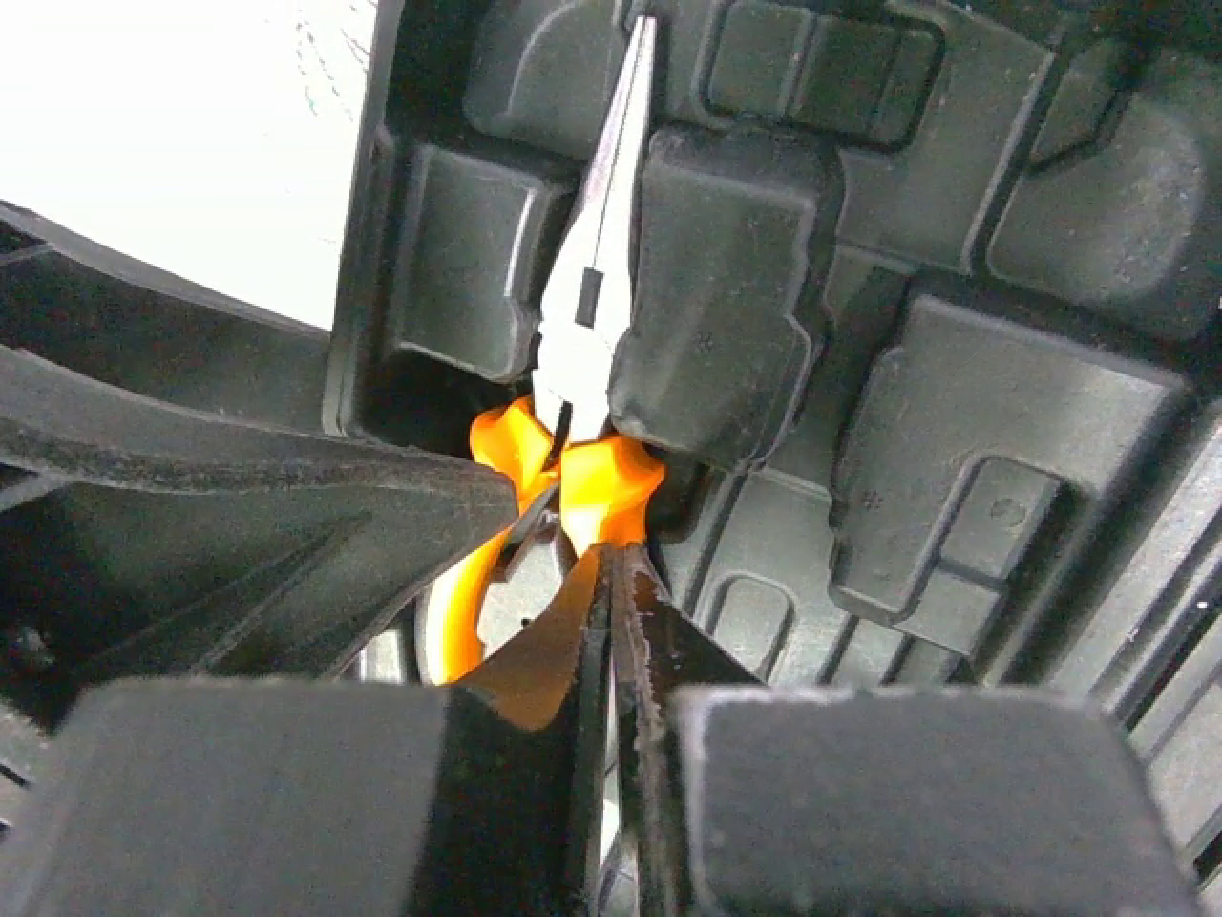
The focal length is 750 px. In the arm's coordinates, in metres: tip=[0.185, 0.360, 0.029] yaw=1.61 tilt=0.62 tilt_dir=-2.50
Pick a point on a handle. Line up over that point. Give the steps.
Handle: at (608, 476)
Spot straight below the gripper: (640, 530)
Offset right in the picture ≈ -0.001 m
Offset up in the picture ≈ 0.018 m
Picture right, in the arm's axes = (cos(yaw), sin(yaw)) = (cos(1.61), sin(1.61)) = (-0.039, 0.999)
Picture up, in the arm's axes = (-sin(yaw), cos(yaw)) = (-0.999, -0.039)
Move = offset right * picture right + offset up * picture up = -0.001 * (-0.039, 0.999) + 0.018 * (-0.999, -0.039) = (-0.018, -0.002) m
Goal = tip + move = (0.185, 0.360) + (-0.018, -0.002) = (0.167, 0.358) m
Distance to move = sqrt((-0.018)^2 + (-0.002)^2) = 0.018 m
Lined up already (within 0.02 m)? 0.018 < 0.02, so yes
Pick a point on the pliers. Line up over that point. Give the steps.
Pliers: at (548, 440)
Spot straight below the gripper: (640, 530)
Offset right in the picture ≈ -0.014 m
Offset up in the picture ≈ 0.023 m
Picture right, in the arm's axes = (cos(yaw), sin(yaw)) = (cos(1.61), sin(1.61)) = (-0.039, 0.999)
Picture up, in the arm's axes = (-sin(yaw), cos(yaw)) = (-0.999, -0.039)
Move = offset right * picture right + offset up * picture up = -0.014 * (-0.039, 0.999) + 0.023 * (-0.999, -0.039) = (-0.022, -0.015) m
Goal = tip + move = (0.185, 0.360) + (-0.022, -0.015) = (0.163, 0.345) m
Distance to move = sqrt((-0.022)^2 + (-0.015)^2) = 0.027 m
Lined up already (within 0.02 m)? 0.027 >= 0.02, so no
